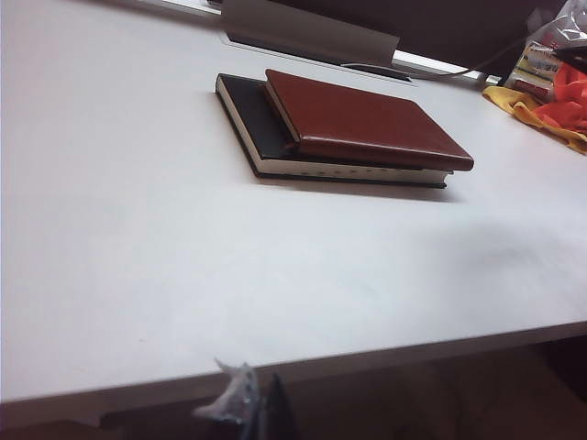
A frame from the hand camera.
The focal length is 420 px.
### What is the distance between the camera and the smooth white table @ 184,275 (cm)? Leave out the unit.
26.4

### distance camera the matt black book @ 251,118
I need it in cm. Leave out the unit.
41.1

### Estimate the distance from the camera to the spot at pixel 37,13. I need it in cm. Leave out the unit.
49.2

### Roughly how much farther back than the spot at pixel 464,346 is the spot at pixel 355,31 (cm)? Leave out the unit.
49.4

### Check whether the spot at pixel 354,265 lies at a greater depth than the spot at pixel 247,59. True or false?
false

### Does the camera see the spot at pixel 455,37 from a shorter distance than the spot at pixel 348,315? True or false?
false

### Calculate the distance from the matt black book @ 251,118 to the smooth white table @ 184,275. I need it in cm. Leave out the unit.
20.1

